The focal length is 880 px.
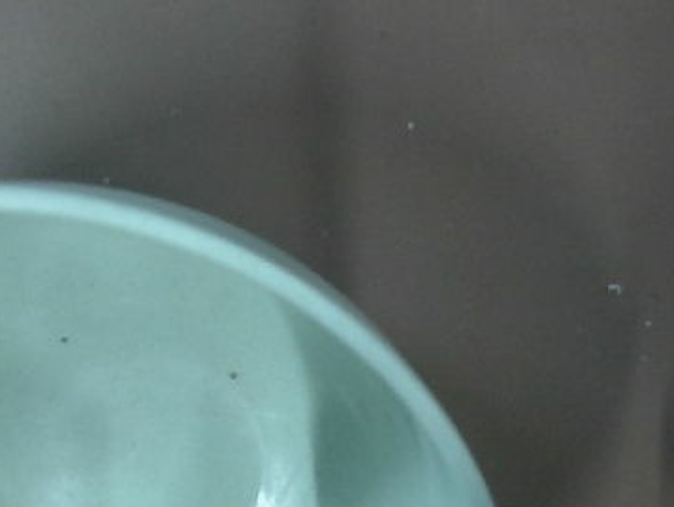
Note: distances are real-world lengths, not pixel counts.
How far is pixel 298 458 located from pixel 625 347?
0.068 meters

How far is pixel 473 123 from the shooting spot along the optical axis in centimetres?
15.7

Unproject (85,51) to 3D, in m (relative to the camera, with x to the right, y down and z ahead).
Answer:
(-0.043, -0.035, 0.154)

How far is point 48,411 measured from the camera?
0.559ft

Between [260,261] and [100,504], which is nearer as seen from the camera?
[260,261]

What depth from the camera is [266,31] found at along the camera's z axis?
15.3cm

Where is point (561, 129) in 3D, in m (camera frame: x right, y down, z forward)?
(0.040, -0.022, 0.157)

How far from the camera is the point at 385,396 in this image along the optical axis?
154 millimetres

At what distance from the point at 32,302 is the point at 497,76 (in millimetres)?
93

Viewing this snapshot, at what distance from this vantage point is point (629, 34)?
15.2 centimetres

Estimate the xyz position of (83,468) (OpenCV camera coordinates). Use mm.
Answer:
(-51, 43, 174)

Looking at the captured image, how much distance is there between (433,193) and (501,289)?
0.91 inches

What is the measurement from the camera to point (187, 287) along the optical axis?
160mm

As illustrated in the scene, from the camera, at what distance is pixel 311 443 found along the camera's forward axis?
0.167 m

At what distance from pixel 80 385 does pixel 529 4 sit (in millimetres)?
108

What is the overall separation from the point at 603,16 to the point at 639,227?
0.039 metres

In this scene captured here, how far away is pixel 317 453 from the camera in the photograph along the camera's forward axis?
0.167 meters

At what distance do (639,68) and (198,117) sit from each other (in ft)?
0.255

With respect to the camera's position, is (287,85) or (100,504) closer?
(287,85)

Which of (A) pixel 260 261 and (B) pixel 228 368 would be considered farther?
(B) pixel 228 368

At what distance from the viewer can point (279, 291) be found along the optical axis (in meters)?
0.150
